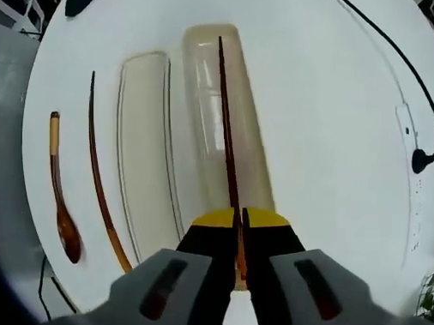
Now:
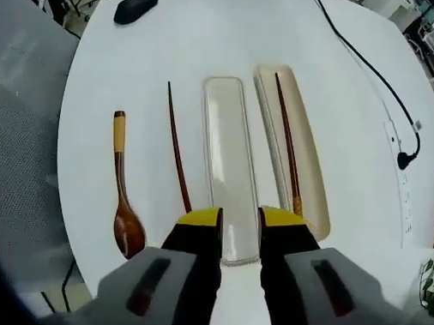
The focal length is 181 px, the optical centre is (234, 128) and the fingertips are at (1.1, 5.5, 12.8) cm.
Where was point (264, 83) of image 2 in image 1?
[197, 50]
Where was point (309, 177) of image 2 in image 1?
[253, 171]
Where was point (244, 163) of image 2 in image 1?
[156, 155]
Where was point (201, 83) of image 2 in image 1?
[123, 65]
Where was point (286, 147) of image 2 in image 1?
[222, 132]
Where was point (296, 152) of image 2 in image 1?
[236, 138]
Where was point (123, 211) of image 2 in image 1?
[59, 213]
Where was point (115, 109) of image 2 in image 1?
[54, 109]
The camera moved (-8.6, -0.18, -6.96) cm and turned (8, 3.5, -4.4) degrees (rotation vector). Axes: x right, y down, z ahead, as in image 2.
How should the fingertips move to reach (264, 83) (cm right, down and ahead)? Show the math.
Match in image 1: (197, 50)
Lens distortion: small
With the camera's turn undone = (197, 50) rotated by (-8, -3.5, 4.4) degrees = (192, 75)
Parallax in x = 192 - 264 = -72 px
Pixels from centre = 192 - 234 = -42 px
Depth = (focal length * move right - pixels from centre * move ahead) / parallax = (181 * (-8.6) - (-42) * (-6.96)) / (-72) = (-1556.6 - 292.32) / (-72) = -1848.92 / (-72) = 25.7 cm
Right of the camera ≈ 4.3 cm
Down from the camera ≈ -6.6 cm
Offset = (right, down, depth) - fingertips = (4.3, -6.6, 25.7) - (1.1, 5.5, 12.8) = (3.2, -12.1, 12.9) cm
Would the fingertips close on that exact spot? no
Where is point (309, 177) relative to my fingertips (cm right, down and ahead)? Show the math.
Match in image 1: (253, 171)
Lens distortion: too large to triangulate
Depth ≈ 21.7 cm
Right of the camera ≈ 9.7 cm
Down from the camera ≈ 6.5 cm
Offset = (right, down, depth) - fingertips = (9.7, 6.5, 21.7) - (1.1, 5.5, 12.8) = (8.6, 1.0, 8.9) cm
Would the fingertips close on that exact spot? no
